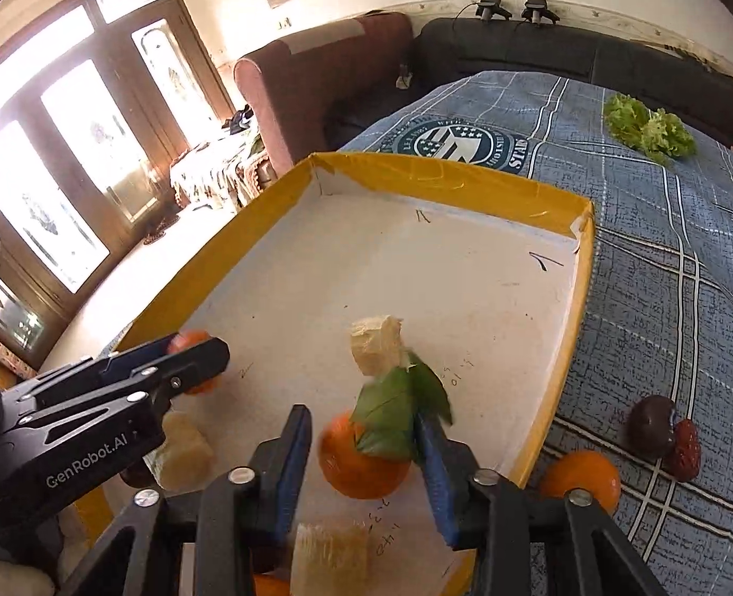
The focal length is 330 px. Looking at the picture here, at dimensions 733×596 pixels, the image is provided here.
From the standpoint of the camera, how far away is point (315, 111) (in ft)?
3.809

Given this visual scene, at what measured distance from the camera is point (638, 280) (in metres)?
0.157

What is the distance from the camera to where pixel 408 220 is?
235 mm

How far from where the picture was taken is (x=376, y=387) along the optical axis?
114mm

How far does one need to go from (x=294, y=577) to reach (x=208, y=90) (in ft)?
11.197

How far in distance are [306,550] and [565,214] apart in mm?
222

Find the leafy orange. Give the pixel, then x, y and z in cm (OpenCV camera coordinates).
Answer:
(363,460), at (-0.1, 5.9, 10.9)

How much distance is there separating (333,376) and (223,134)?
2.592 meters

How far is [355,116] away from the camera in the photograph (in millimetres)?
1143

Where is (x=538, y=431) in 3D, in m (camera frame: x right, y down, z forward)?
(0.059, 0.044, 0.092)

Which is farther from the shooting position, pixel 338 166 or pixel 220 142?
pixel 220 142

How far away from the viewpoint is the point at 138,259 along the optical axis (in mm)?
2161

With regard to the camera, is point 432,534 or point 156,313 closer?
point 432,534

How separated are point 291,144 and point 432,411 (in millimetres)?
1296

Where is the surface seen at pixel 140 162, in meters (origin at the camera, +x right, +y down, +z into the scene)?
(-1.946, -1.242, 2.161)

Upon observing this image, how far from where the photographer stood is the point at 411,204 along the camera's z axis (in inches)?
9.58

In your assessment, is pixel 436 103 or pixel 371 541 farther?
pixel 436 103

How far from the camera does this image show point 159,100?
2.028m
